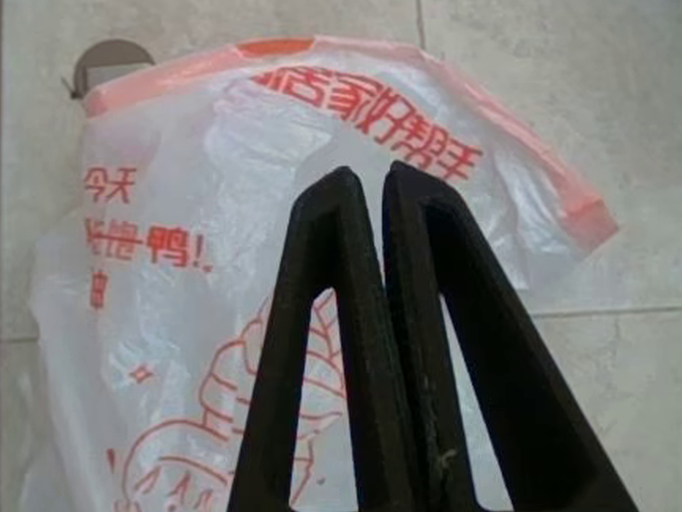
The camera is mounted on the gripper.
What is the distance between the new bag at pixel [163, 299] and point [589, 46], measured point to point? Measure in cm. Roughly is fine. As the crow flies, the new bag at pixel [163, 299] to point [589, 46] is 43 centimeters.
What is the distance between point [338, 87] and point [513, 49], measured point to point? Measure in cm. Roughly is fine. As the crow flies, point [338, 87] to point [513, 49] is 27 centimeters.
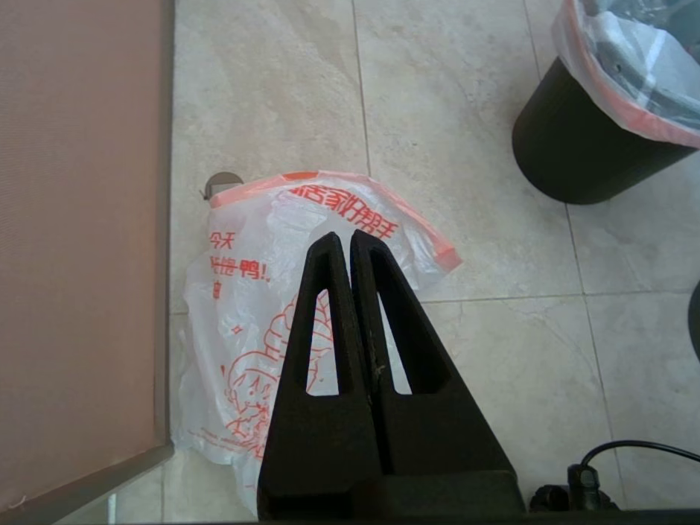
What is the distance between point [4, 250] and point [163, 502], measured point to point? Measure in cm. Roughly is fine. As the crow flies, point [4, 250] to point [163, 502] is 43 centimeters.
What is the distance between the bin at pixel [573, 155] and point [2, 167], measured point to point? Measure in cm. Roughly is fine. As the crow flies, the bin at pixel [573, 155] to point [2, 167] is 66 centimeters.
